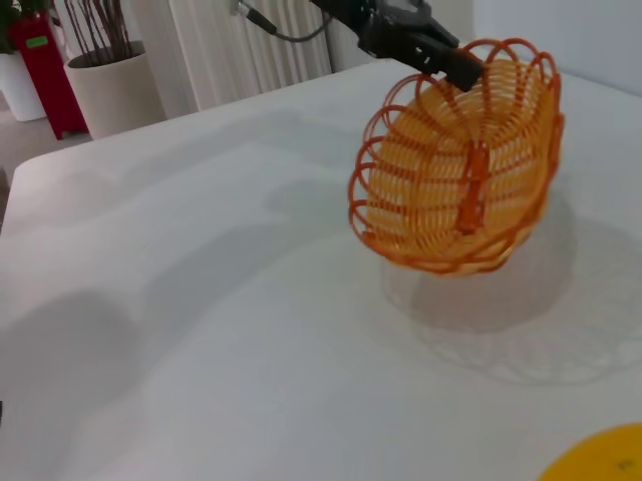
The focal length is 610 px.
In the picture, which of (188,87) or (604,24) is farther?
(188,87)

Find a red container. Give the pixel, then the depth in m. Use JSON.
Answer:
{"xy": [40, 71], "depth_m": 2.654}

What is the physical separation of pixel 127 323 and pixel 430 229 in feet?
0.685

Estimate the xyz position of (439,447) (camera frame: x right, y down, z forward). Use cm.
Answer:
(5.2, 9.4, 28.1)

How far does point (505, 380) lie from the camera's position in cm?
30.8

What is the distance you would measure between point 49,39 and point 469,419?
2.798 meters

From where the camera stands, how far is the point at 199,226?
0.506 metres

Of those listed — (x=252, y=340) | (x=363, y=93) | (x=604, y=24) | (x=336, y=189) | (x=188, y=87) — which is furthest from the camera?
(x=188, y=87)

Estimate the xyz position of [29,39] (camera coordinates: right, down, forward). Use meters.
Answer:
(-1.258, -0.857, 2.591)

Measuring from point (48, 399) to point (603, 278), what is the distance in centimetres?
33.2

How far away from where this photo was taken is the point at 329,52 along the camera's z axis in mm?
1810

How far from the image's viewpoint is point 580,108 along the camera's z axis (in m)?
0.579

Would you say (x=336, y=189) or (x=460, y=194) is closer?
(x=460, y=194)

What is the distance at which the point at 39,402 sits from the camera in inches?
13.97

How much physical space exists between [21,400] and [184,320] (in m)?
0.103

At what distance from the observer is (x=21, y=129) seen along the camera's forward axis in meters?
2.943

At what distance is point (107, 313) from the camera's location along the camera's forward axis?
421 mm

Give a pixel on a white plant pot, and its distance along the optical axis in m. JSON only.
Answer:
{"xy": [104, 90], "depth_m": 2.077}

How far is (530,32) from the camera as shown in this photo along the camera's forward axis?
0.713m
